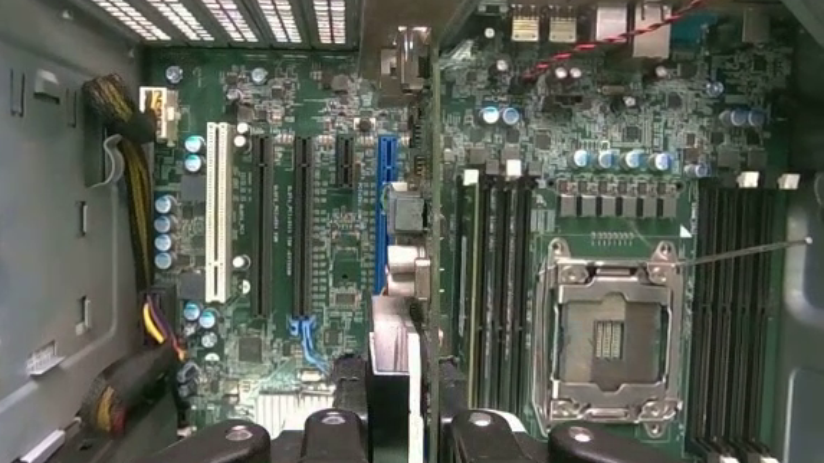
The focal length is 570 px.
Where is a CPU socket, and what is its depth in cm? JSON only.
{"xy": [609, 321], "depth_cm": 28.6}
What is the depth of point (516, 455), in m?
0.096
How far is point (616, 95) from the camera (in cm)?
28.3
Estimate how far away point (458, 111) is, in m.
0.282
